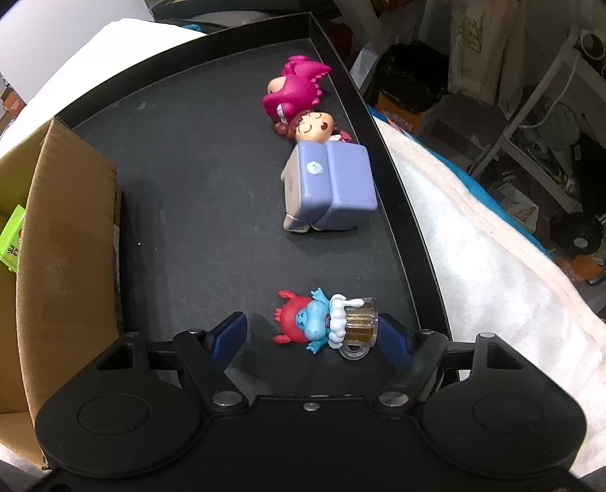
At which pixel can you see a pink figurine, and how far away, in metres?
[297, 91], 0.174 metres

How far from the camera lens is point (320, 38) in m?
0.203

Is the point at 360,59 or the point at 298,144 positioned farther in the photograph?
the point at 360,59

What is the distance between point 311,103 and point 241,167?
0.067 m

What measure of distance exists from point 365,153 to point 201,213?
11.4 cm

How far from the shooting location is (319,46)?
216 mm

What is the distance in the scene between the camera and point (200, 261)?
174mm

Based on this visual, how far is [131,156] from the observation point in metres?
0.201

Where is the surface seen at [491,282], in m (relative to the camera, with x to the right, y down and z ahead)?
(0.118, 0.022, 0.157)

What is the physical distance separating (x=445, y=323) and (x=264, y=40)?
28.8 centimetres

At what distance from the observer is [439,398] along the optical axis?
53mm

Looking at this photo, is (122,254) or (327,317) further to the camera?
(122,254)

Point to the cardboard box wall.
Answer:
(57,227)

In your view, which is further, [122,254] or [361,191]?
[122,254]

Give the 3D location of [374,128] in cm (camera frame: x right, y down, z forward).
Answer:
(4.0, -7.6, 16.3)

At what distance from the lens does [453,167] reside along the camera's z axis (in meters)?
0.203

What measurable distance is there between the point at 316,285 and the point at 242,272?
4.6 centimetres

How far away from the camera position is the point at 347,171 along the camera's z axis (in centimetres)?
14.6

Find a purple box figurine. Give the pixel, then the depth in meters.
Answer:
[330,185], 0.141 meters

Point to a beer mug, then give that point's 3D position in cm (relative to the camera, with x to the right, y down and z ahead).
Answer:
(326, 323), at (0.8, 3.9, 14.3)

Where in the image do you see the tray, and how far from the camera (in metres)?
[197,181], 0.190 metres

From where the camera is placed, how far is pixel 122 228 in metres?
0.183
